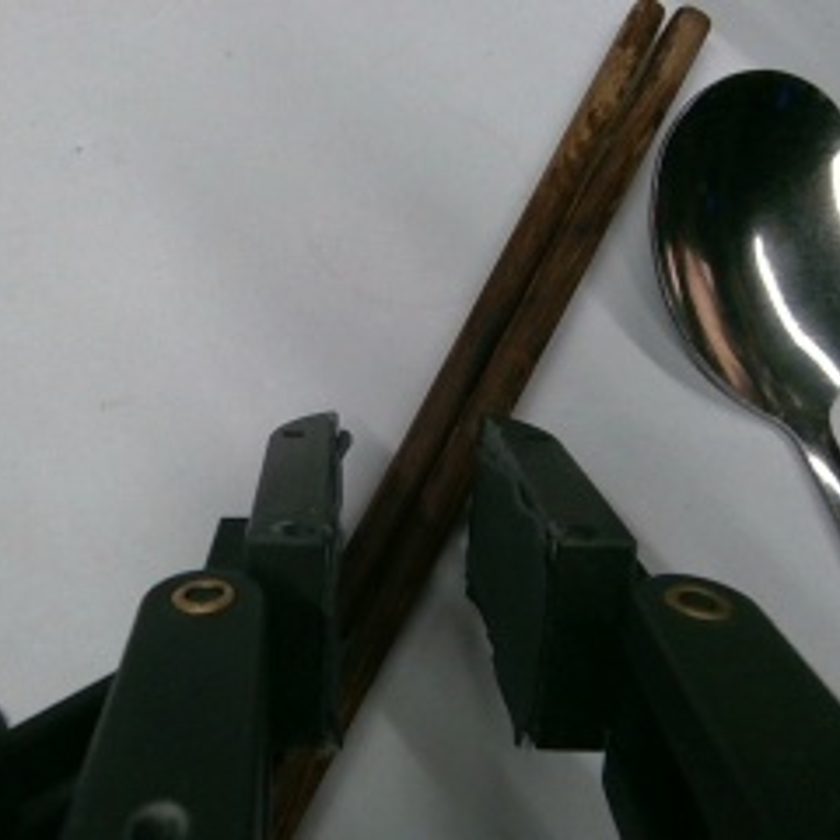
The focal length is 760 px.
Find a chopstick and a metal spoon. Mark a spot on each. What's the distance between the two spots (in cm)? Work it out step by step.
Chopstick: at (414, 512), depth: about 10.9 cm
Metal spoon: at (764, 236), depth: about 11.1 cm
Difference in the image plane: about 6.5 cm
Depth difference = 11.1 - 10.9 = 0.2 cm
Distance = sqrt(difference in the image plane^2 + depth difference^2) = sqrt(6.5^2 + 0.2^2) = 6.5 cm
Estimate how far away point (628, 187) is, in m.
0.126
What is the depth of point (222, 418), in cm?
11.5
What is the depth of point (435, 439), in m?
0.112
